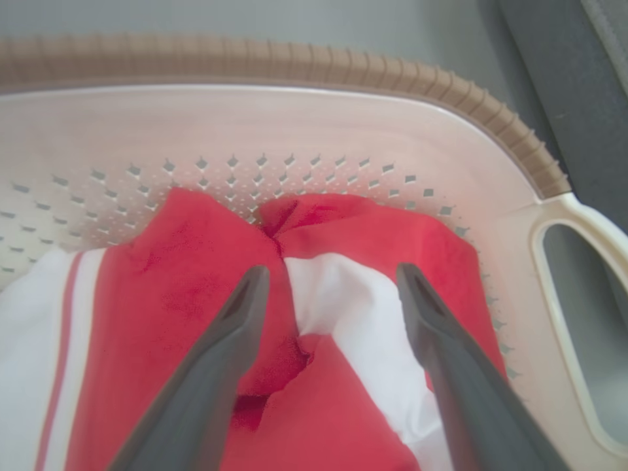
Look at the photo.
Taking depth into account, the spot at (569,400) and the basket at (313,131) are 163 mm apart.
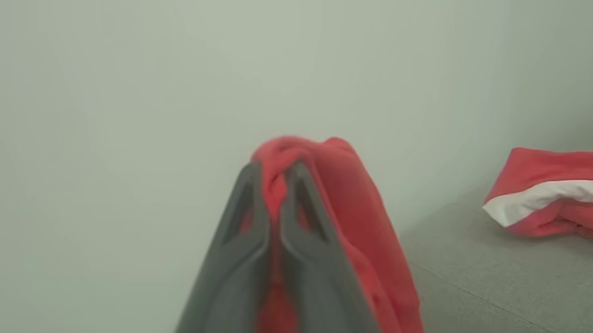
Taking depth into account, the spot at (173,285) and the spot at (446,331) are 367 mm apart.
